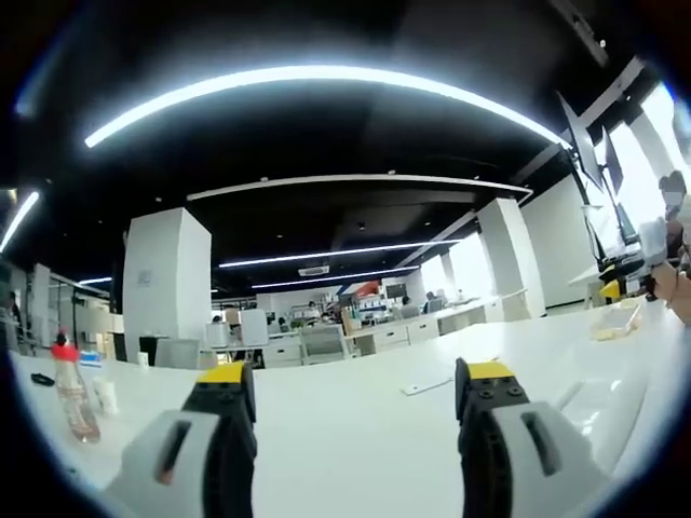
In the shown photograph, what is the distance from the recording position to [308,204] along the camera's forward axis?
3.464 metres

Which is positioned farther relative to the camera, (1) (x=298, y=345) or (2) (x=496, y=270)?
(2) (x=496, y=270)

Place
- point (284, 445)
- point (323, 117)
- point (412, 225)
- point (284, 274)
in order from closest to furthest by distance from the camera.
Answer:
point (284, 445) → point (323, 117) → point (412, 225) → point (284, 274)

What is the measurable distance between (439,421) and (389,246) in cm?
519.4

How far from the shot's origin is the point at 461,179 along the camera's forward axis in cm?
326.3

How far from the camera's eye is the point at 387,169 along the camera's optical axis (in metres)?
3.116

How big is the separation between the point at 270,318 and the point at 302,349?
11.080ft

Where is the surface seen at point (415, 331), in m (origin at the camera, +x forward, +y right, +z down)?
(2.434, 0.711, 0.847)

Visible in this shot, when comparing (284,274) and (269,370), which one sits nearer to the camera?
(269,370)

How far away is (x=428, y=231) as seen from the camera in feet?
17.454

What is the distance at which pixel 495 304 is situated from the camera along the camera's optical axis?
8.909 ft

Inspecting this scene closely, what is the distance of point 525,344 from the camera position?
49.1 centimetres

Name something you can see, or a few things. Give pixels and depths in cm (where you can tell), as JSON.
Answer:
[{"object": "white table", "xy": [356, 432], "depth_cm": 29.9}, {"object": "clear storage box", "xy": [615, 319]}]

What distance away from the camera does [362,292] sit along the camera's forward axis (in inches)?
213.55

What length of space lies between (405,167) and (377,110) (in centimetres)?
117.7

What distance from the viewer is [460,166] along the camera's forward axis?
10.569 ft

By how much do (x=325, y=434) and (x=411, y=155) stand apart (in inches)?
127.08

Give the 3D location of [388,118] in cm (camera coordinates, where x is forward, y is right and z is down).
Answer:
(222.4, 40.3, -158.0)
